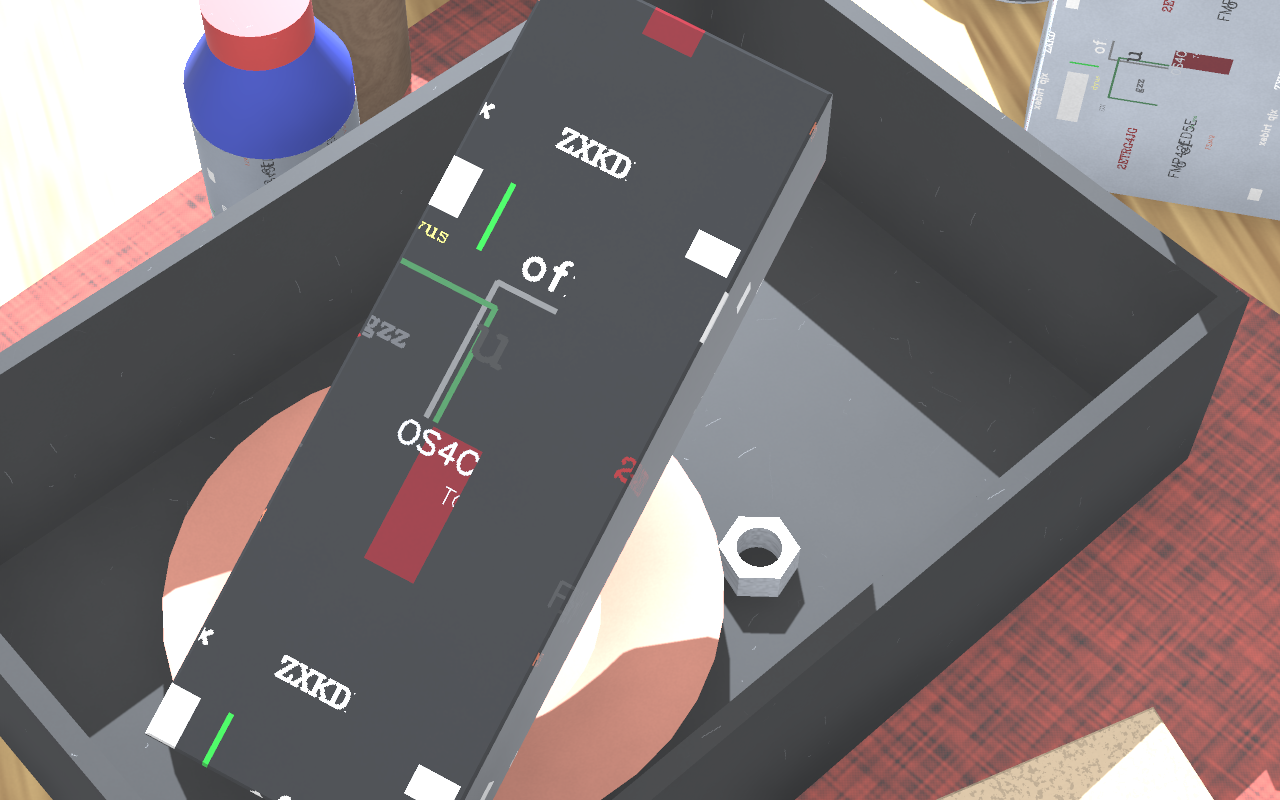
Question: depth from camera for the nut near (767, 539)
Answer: 61.5 centimeters

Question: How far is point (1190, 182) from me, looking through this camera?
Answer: 68.7 centimeters

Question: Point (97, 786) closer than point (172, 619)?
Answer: yes

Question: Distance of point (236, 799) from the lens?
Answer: 57.3 centimeters

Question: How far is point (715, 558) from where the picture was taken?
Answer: 59.9 centimeters

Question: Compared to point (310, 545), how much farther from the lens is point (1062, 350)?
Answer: 15.6 centimeters

